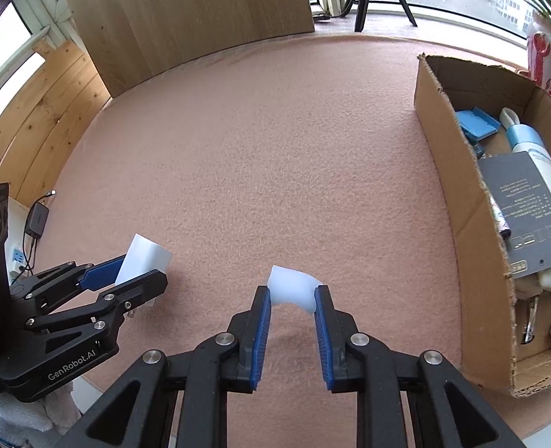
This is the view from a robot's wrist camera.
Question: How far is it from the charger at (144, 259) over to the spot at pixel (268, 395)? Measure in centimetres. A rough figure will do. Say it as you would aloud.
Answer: Thirteen centimetres

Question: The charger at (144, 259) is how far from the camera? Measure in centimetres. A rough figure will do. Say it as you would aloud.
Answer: Sixteen centimetres

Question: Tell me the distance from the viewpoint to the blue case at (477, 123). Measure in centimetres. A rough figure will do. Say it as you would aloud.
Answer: Fifteen centimetres

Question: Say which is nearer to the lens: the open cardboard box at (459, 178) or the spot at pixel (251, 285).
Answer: The open cardboard box at (459, 178)

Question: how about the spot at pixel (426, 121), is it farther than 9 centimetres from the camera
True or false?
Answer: True

